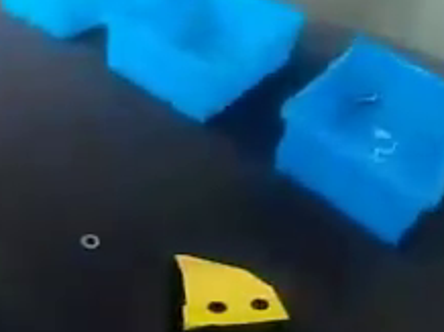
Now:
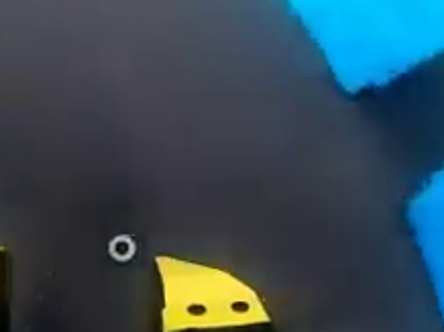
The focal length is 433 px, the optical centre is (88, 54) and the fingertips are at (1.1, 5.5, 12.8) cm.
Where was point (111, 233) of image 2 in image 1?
[78, 234]
